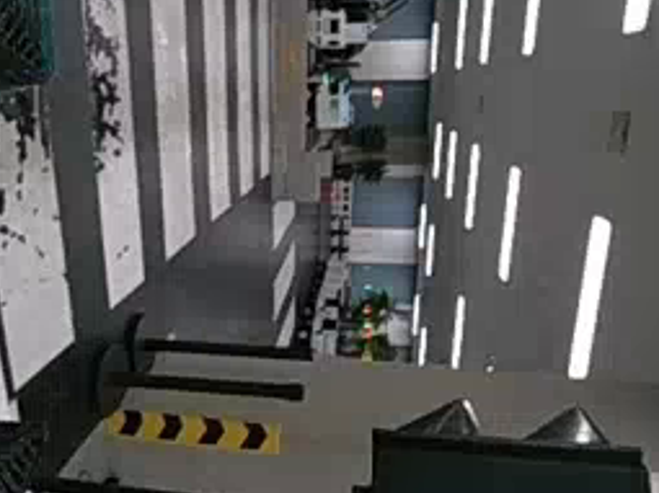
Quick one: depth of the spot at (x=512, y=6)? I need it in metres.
6.65 m from the camera.
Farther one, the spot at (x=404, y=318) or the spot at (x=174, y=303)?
Looks like the spot at (x=404, y=318).
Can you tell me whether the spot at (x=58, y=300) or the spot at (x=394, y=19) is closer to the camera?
Pretty sure it's the spot at (x=58, y=300).
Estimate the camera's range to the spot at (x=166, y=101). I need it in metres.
The spot at (x=166, y=101) sits about 3.06 m away.
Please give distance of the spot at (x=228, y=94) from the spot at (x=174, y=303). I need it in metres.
Straight line: 1.89 m.
